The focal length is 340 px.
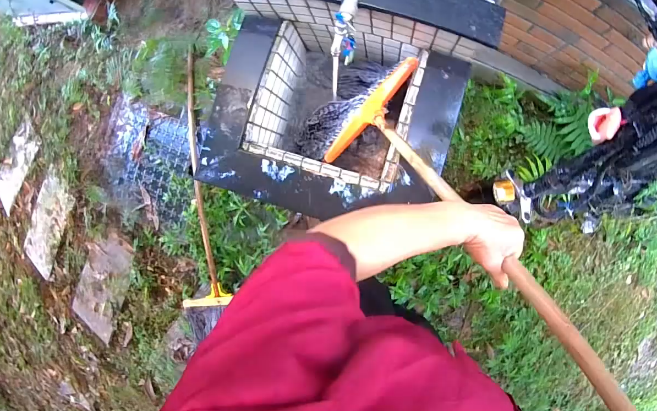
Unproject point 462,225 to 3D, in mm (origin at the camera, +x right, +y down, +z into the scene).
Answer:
(161, 23, 387)

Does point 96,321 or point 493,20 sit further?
point 96,321

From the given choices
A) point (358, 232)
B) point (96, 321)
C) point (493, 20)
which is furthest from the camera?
point (96, 321)

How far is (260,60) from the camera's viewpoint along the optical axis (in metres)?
0.825

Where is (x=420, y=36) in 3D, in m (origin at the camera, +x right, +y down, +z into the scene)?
(0.209, -0.404, 0.714)

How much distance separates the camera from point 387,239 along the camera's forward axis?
1.176 ft

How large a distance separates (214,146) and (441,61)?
627 millimetres

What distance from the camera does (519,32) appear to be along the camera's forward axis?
780 mm

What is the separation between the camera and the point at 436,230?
1.239 ft

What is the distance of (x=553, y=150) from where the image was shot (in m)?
1.017

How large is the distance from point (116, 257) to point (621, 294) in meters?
2.429

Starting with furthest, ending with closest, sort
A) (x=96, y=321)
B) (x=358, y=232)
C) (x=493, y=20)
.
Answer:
(x=96, y=321), (x=493, y=20), (x=358, y=232)

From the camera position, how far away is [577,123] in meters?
0.936

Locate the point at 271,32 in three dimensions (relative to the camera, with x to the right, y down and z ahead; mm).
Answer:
(-159, -459, 807)

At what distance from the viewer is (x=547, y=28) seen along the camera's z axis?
2.273ft

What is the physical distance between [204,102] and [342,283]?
1.232m

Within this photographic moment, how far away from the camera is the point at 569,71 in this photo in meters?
0.833

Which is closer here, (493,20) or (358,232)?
(358,232)

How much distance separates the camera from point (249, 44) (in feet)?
2.694

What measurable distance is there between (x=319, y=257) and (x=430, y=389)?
0.140 m

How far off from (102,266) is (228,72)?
1224 mm

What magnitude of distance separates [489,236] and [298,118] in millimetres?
857
